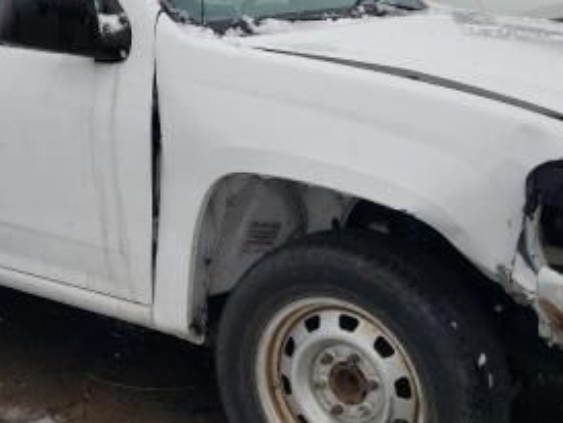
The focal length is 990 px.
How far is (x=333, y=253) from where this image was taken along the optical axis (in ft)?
8.72

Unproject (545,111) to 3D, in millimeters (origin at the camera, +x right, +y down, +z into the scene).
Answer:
(644, -246, 2466)

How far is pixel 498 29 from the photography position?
11.5ft

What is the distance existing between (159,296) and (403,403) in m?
0.80

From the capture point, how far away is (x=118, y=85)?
294 cm

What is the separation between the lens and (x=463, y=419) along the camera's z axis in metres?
2.54

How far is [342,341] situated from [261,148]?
0.57m

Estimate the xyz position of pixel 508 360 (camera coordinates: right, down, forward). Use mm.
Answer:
(614, 402, 2784)

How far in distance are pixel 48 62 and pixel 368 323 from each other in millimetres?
1289

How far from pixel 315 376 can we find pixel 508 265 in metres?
0.69

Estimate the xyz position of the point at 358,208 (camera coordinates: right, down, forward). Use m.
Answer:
(0.22, -0.01, 2.88)

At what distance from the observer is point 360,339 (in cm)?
270

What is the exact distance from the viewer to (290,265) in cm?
272

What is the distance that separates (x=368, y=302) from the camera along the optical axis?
261cm

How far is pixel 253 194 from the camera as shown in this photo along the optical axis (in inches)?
117

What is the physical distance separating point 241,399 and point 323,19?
1309 millimetres

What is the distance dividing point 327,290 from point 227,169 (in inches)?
17.4

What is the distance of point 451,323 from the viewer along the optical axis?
2533mm
